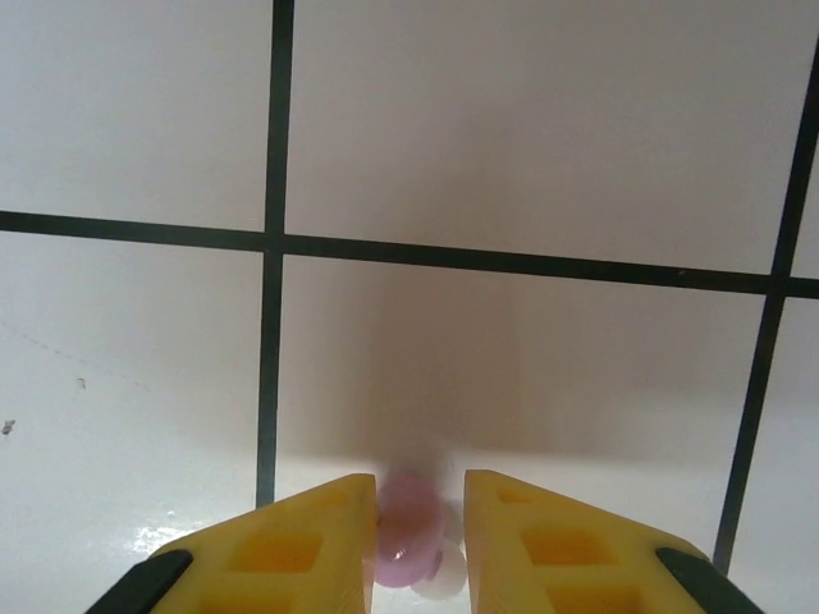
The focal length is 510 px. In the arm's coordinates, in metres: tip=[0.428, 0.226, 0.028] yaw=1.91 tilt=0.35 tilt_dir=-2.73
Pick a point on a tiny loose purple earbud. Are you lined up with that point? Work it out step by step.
Tiny loose purple earbud: at (407, 531)
Going straight down, the gripper lands at: (421, 468)
Gap right in the image ≈ -0.003 m
Gap up in the image ≈ -0.009 m
Image right, in the arm's axes = (cos(yaw), sin(yaw)) = (cos(1.91), sin(1.91)) = (-0.333, 0.943)
Image up, in the arm's axes = (-sin(yaw), cos(yaw)) = (-0.943, -0.333)
Move = gap right × image right + gap up × image up = -0.003 × (-0.333, 0.943) + (-0.009) × (-0.943, -0.333) = (0.009, 0.000) m
Target = tip + move = (0.428, 0.226) + (0.009, 0.000) = (0.437, 0.226) m
Length of the move = √(0.009² + 0.000²) = 0.009 m
Lined up (within 0.02 m)? 0.009 < 0.02, so yes
